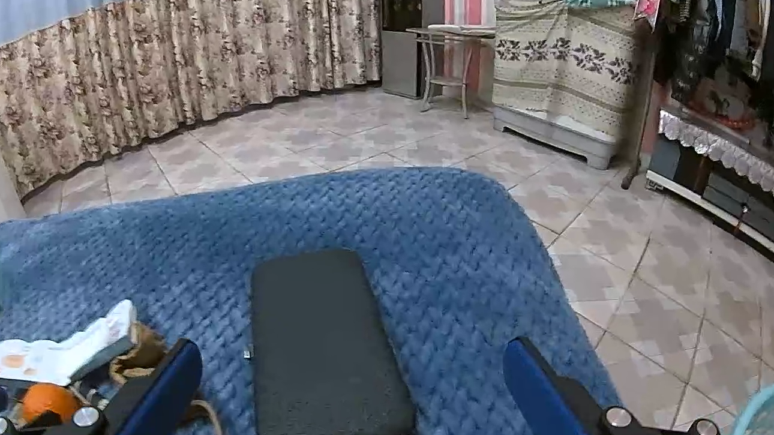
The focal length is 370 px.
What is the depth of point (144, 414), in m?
0.068
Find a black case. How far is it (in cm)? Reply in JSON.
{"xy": [330, 391], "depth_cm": 18.0}
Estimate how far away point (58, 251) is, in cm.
30.4
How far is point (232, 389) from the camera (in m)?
0.194
